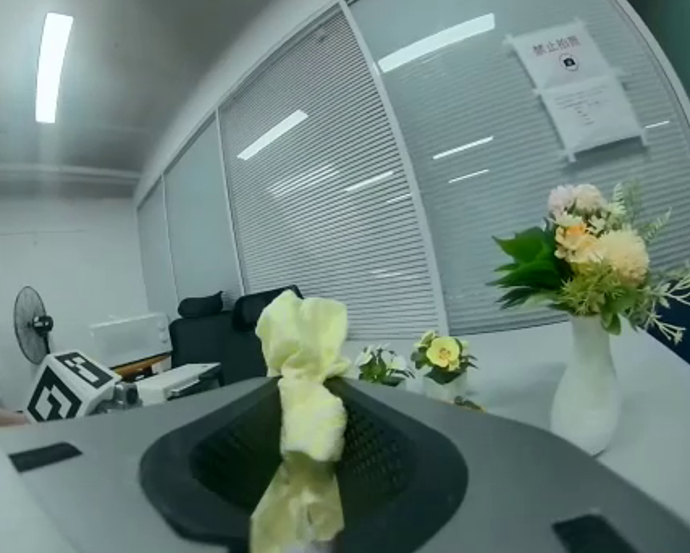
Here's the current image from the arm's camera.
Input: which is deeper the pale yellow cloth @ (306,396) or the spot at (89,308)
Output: Looks like the spot at (89,308).
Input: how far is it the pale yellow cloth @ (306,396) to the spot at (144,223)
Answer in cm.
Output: roughly 348.2 cm
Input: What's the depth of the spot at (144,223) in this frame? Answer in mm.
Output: 2417 mm, roughly.
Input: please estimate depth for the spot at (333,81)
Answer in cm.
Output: Looks like 97.3 cm.
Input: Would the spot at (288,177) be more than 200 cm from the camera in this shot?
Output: no
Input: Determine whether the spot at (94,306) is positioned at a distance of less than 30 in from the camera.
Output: no
